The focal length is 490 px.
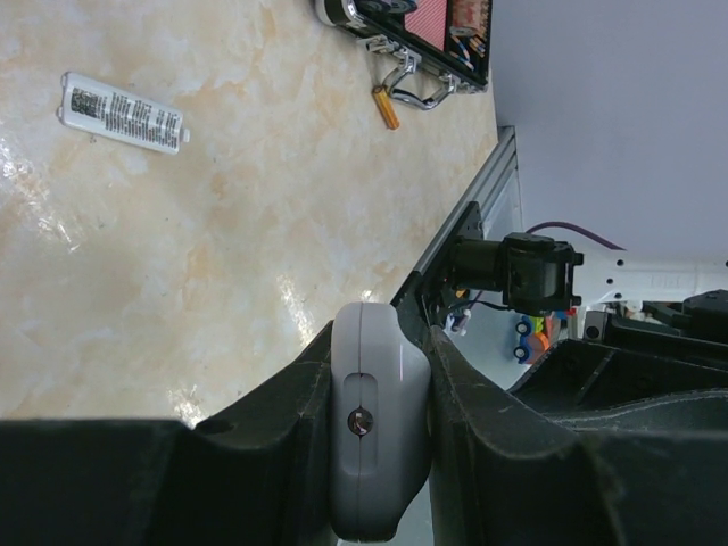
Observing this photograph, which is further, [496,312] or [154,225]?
[496,312]

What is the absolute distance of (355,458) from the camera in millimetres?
96

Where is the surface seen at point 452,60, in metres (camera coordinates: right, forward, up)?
(0.085, 0.469, 0.205)

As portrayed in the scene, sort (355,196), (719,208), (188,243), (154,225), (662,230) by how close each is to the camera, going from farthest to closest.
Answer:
(662,230) → (719,208) → (355,196) → (188,243) → (154,225)

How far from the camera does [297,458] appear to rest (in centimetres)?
6.6

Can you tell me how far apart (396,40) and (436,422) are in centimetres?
35.9

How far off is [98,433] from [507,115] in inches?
32.87

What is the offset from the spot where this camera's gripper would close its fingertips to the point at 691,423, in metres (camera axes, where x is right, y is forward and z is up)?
(0.112, 0.021, -0.035)

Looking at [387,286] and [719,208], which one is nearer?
[387,286]

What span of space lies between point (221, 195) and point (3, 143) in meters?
0.116

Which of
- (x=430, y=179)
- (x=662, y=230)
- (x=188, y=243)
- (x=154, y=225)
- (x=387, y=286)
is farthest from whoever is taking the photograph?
(x=662, y=230)

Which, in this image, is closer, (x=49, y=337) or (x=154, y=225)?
(x=49, y=337)

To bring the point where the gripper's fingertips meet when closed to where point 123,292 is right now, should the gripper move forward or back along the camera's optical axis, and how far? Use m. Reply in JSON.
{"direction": "forward", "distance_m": 0.106}

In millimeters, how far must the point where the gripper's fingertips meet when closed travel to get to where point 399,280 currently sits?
370

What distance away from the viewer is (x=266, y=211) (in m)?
0.337

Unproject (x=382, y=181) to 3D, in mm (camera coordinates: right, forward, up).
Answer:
(18, 464, 86)

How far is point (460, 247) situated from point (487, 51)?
0.229 meters

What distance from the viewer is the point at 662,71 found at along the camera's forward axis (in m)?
0.642

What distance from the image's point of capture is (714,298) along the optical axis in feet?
1.033

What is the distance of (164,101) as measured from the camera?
0.861 ft

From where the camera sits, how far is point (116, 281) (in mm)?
251

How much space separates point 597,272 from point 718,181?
364 mm

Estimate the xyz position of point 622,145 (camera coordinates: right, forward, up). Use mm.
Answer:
(394, 729, 195)

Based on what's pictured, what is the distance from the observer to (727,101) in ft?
2.065

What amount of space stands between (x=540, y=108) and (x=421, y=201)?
1.145 ft

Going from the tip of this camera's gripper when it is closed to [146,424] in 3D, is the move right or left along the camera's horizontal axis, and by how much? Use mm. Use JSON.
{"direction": "left", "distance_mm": 21}

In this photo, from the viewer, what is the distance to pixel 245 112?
310 mm
